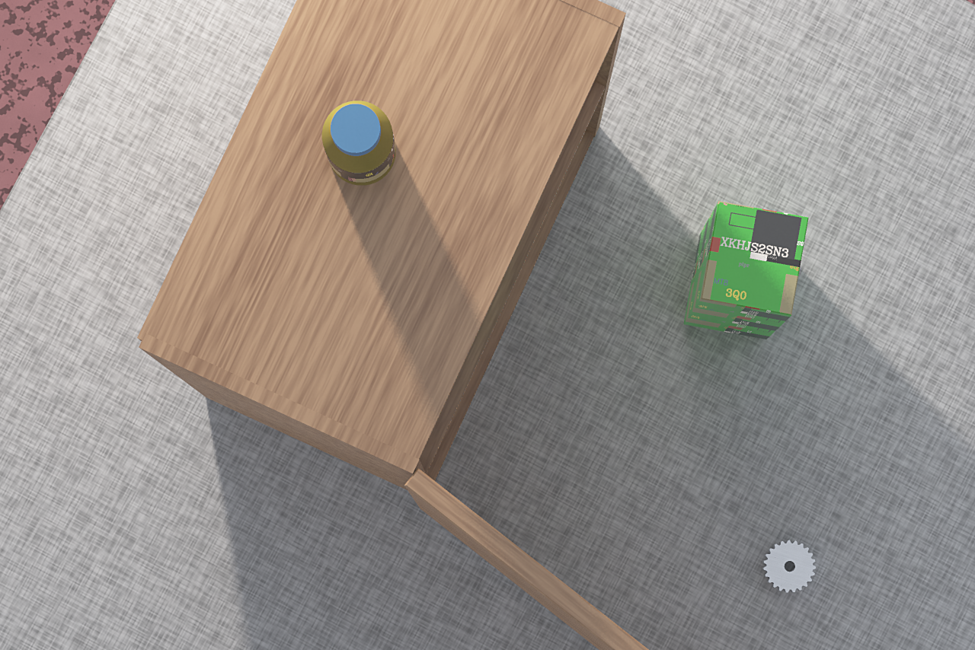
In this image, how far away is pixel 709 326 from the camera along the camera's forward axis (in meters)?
2.406

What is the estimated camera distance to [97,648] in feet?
7.878

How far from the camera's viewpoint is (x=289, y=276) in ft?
6.423

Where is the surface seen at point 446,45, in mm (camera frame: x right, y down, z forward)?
(-26, -178, 1971)

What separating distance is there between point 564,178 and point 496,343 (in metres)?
0.140

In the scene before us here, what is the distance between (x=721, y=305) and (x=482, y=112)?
0.346 m

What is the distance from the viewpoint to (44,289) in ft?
7.961

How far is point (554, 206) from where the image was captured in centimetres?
242.2

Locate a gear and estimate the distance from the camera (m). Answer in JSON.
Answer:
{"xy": [778, 568], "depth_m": 2.394}

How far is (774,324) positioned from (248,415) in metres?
0.411

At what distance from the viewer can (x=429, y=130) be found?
196.6 centimetres

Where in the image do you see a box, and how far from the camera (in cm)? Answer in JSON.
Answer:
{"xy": [746, 270], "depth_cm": 222.6}

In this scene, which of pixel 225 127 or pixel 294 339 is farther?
pixel 225 127

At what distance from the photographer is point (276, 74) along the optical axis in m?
1.969

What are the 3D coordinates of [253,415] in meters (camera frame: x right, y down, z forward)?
(-0.174, 0.067, 2.302)

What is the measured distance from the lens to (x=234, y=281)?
6.422ft

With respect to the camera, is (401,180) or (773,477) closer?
(401,180)

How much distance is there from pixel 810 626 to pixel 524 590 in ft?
0.745
